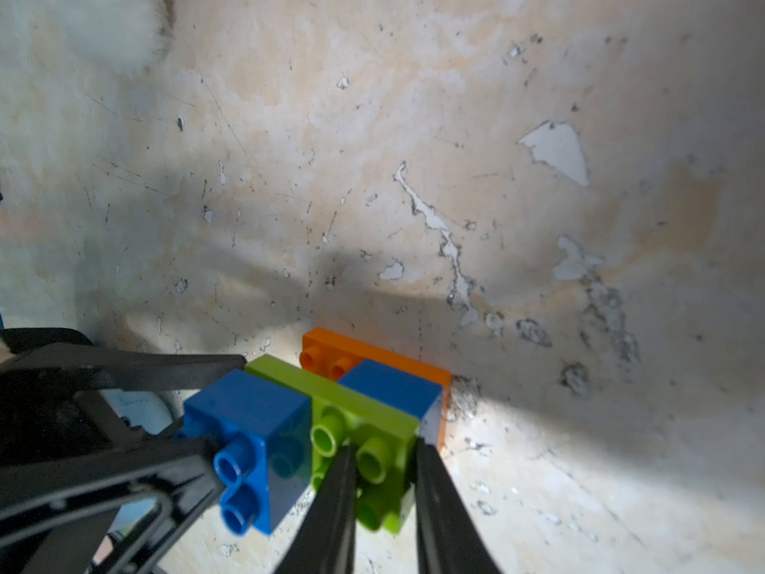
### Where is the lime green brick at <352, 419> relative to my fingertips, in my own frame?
left by 0.3 inches, up by 0.7 inches, back by 0.0 inches

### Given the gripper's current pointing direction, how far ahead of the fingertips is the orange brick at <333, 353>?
1.4 inches

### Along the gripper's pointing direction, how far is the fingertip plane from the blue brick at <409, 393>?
0.4 inches

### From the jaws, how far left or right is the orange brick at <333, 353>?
left by 0.7 inches

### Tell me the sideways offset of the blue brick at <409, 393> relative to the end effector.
right by 0.4 inches

